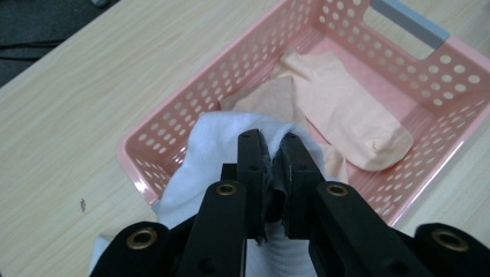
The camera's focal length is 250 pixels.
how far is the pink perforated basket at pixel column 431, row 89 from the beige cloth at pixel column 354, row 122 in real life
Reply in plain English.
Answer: Measured point to point, the beige cloth at pixel column 354, row 122 and the pink perforated basket at pixel column 431, row 89 are 87mm apart.
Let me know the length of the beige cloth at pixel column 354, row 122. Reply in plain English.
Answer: At full length, the beige cloth at pixel column 354, row 122 measures close to 174mm.
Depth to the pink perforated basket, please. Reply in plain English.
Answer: The camera sees the pink perforated basket at a depth of 272mm.
